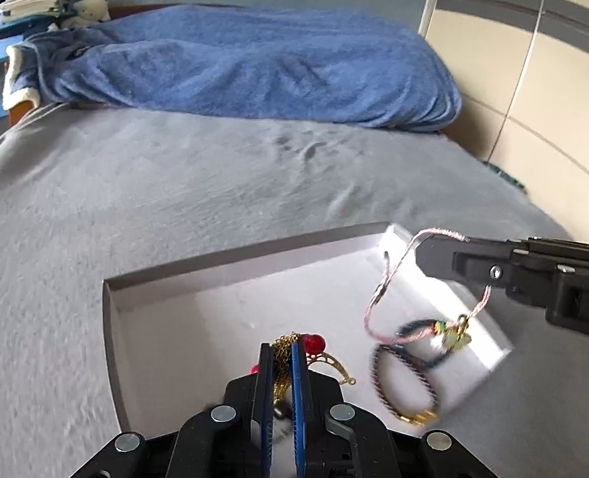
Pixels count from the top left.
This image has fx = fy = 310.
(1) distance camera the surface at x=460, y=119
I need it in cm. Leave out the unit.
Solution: 146.8
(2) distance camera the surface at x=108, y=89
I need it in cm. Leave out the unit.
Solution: 63.1
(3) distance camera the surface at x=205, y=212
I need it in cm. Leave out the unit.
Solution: 35.4
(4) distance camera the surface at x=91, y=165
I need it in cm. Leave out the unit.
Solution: 40.8
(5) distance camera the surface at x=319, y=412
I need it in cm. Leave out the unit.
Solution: 7.6
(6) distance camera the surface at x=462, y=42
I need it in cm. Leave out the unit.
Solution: 133.3
